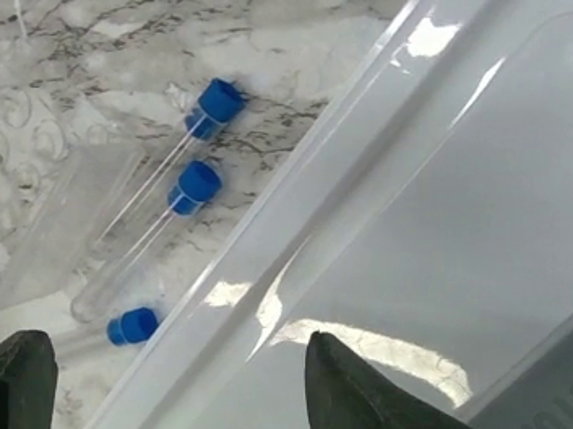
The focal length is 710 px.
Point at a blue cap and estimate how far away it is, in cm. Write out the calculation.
Location: (219, 106)
Edges: (196, 137), (233, 86)
Size in pixels = √((233 − 196)² + (137 − 86)²) = 63 px
True size ≈ 2.1 cm
Depth = focal length × true size ÷ size in pixels = 710 × 2.1 ÷ 63 = 23.7 cm
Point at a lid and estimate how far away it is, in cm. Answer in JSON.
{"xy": [568, 213], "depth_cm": 18.4}
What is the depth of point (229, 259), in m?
0.249
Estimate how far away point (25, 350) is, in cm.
12.9
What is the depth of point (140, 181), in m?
0.264
